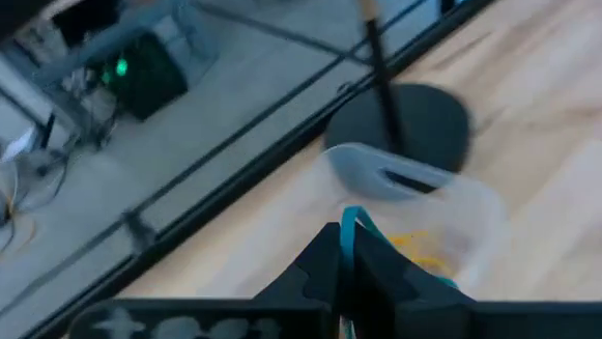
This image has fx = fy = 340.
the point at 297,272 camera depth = 0.070 m
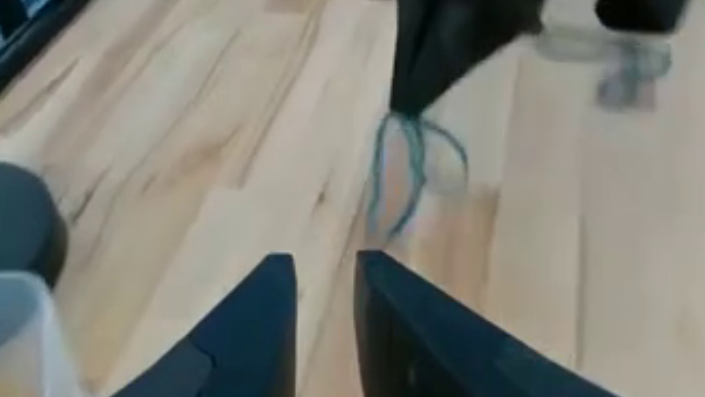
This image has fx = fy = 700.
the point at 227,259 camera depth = 0.399 m
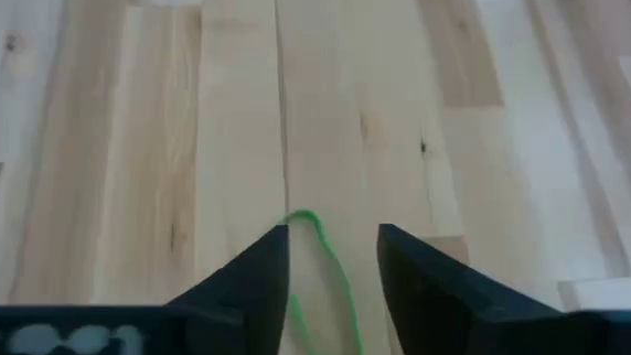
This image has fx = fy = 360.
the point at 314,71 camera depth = 0.206 m
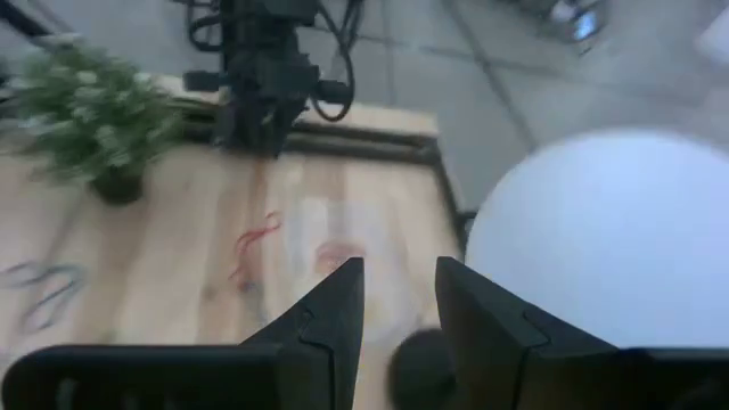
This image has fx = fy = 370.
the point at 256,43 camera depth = 0.383 m
